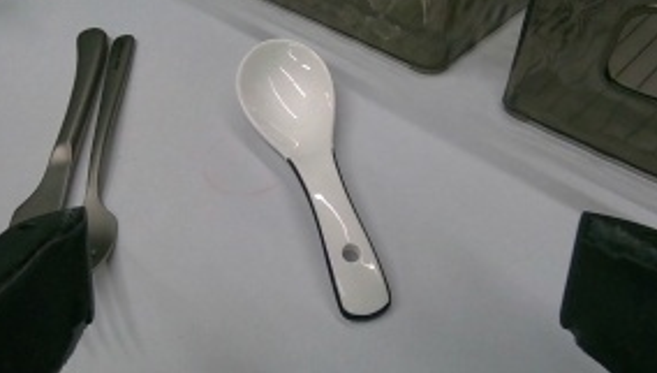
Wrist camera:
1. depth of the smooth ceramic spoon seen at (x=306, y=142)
around 21.6 centimetres
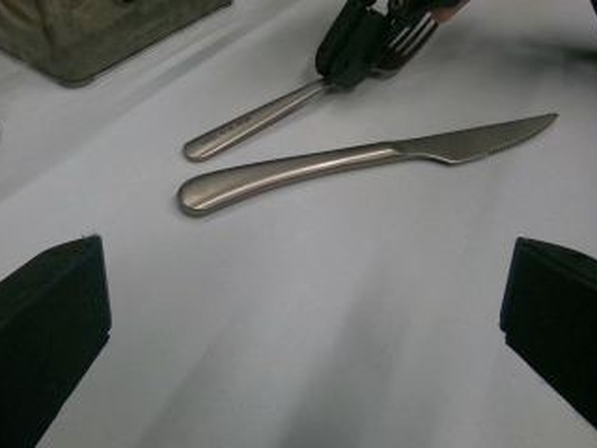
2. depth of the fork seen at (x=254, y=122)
around 20.8 centimetres
